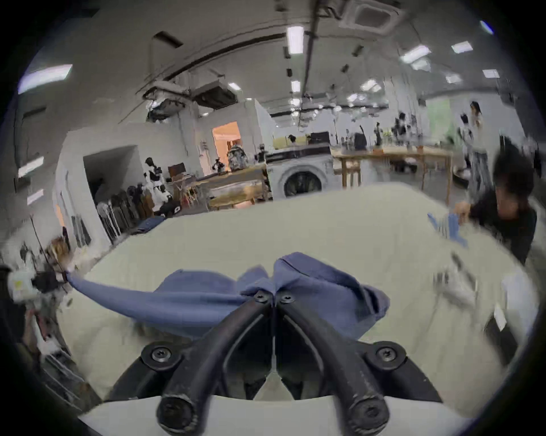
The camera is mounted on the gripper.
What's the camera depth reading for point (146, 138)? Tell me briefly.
Along the camera's viewing axis, point (146, 138) is 407.3 cm out.

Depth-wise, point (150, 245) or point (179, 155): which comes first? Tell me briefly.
Of point (150, 245) and point (179, 155), nearest the camera position is point (150, 245).

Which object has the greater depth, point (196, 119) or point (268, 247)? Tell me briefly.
Of point (196, 119) and point (268, 247), the one farther from the camera is point (196, 119).

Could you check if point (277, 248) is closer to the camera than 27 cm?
No.

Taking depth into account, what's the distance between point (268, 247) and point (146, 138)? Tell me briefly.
Between point (268, 247) and point (146, 138), the distance is 636.0 cm.

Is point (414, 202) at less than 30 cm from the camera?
No.

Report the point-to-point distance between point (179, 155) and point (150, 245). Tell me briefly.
The distance separating point (179, 155) and point (150, 245) is roughly 594.8 cm.

